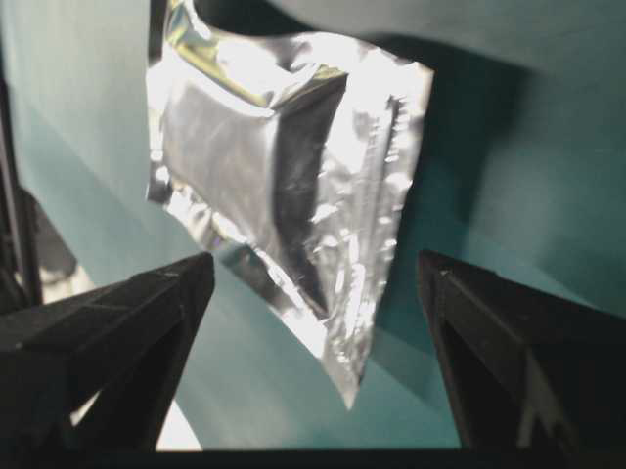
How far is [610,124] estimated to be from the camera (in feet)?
0.48

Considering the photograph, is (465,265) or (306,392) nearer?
(465,265)

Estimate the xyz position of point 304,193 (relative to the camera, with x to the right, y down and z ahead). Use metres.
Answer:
(-0.002, -0.018, 0.230)

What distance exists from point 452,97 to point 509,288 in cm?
8.3

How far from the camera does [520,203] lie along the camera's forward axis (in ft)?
0.56

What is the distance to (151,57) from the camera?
28.9 cm

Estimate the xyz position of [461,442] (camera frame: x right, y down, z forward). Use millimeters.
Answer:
(29, 38, 122)

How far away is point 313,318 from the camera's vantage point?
9.73 inches

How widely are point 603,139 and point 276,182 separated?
0.12m

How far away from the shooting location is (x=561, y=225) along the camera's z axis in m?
0.16

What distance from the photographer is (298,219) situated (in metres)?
0.24

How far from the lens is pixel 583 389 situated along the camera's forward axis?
7.8cm

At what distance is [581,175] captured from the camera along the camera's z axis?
0.509 feet

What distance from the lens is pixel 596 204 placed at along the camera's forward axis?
0.15 m

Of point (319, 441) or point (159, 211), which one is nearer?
point (319, 441)

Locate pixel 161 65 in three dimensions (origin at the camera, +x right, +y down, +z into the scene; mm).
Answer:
(-66, -80, 286)

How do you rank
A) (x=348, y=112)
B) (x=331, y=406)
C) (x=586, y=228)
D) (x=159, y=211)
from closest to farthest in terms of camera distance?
1. (x=586, y=228)
2. (x=348, y=112)
3. (x=331, y=406)
4. (x=159, y=211)

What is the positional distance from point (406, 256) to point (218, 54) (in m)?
0.11

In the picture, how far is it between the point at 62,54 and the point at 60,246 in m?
0.23

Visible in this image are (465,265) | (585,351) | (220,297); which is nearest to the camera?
(585,351)

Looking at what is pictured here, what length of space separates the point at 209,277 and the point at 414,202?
2.94 inches
